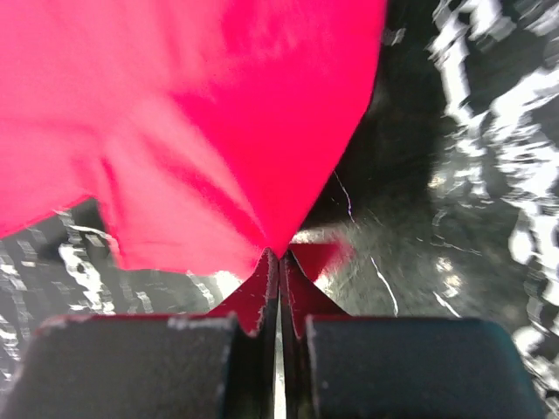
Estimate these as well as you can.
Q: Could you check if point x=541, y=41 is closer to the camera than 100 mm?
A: No.
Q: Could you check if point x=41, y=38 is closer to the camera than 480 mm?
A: Yes.
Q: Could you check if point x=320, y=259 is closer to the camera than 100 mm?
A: No.
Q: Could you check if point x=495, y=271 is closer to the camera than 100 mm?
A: No.
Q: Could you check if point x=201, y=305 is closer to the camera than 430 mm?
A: Yes.
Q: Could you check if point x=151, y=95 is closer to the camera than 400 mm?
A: Yes.
